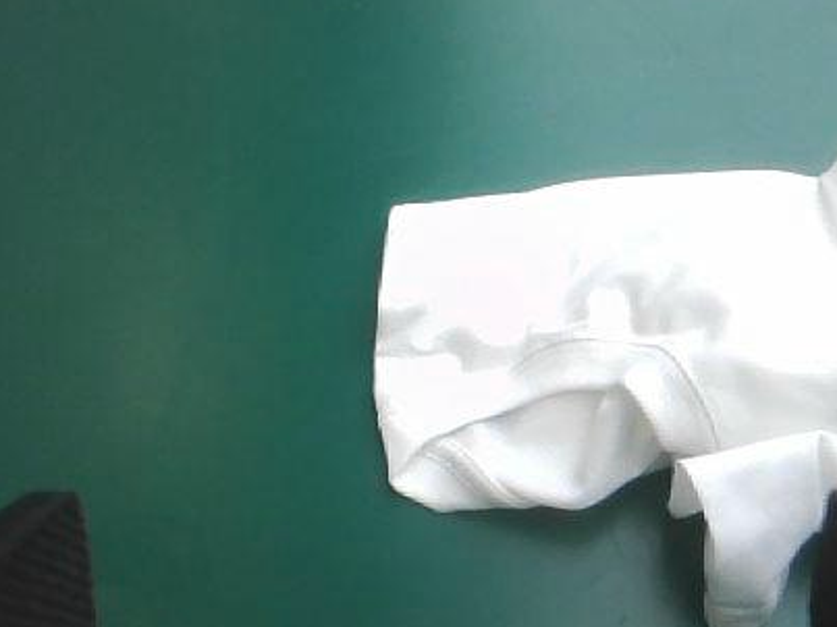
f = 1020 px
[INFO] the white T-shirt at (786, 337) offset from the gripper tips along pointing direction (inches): 10.8
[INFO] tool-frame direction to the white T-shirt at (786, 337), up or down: down
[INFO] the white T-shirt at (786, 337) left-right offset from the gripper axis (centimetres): right by 13.5
